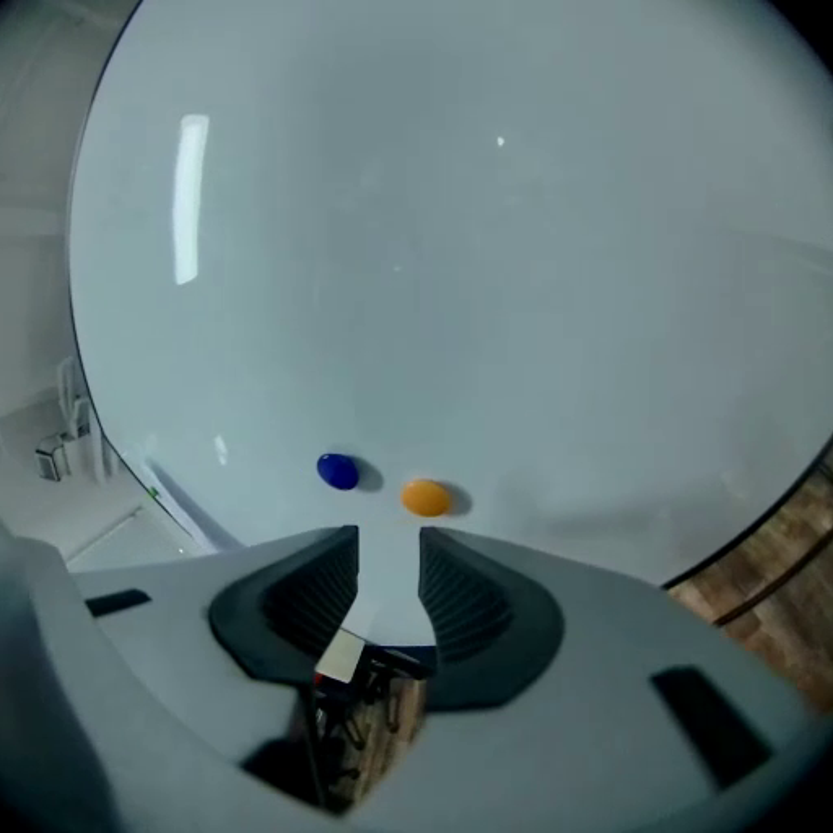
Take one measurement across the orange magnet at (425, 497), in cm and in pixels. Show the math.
Real span ≈ 3.2 cm
Edges: (401, 497), (453, 497)
Span in pixels = 453 - 401 = 52 px
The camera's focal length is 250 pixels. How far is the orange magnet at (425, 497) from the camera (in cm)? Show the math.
Depth = focal length × real span / span in pixels = 250 × 3.2 / 52 = 15.4 cm
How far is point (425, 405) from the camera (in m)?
0.117
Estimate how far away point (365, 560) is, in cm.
21.6
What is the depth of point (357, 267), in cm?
9.4
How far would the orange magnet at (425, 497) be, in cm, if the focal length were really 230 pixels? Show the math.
Depth = focal length × real span / span in pixels = 230 × 3.2 / 52 = 14.2 cm
